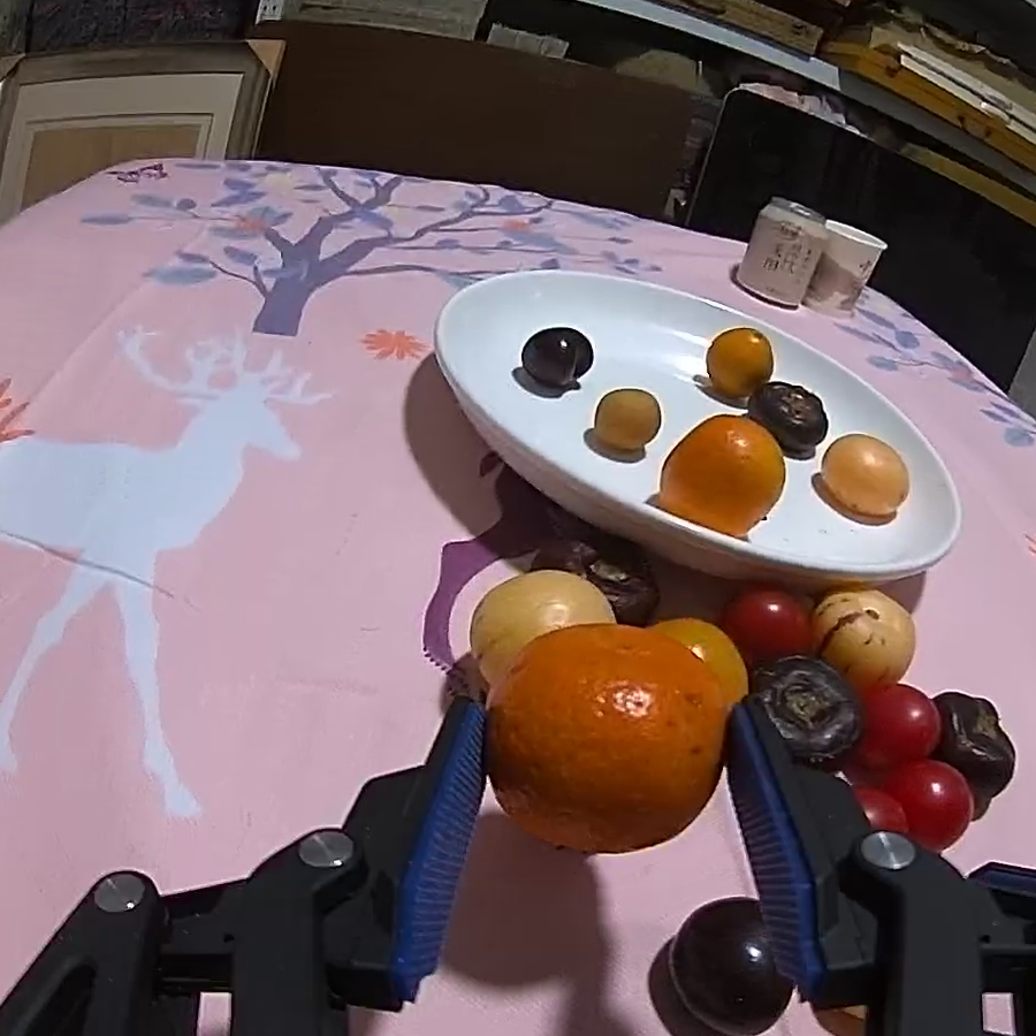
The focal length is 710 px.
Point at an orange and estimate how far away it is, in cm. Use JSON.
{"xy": [604, 721], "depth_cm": 10.9}
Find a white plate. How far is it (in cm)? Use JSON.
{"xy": [649, 336], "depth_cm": 40.3}
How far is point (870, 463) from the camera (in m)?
0.311
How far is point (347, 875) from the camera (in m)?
0.073
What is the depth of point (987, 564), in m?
0.343
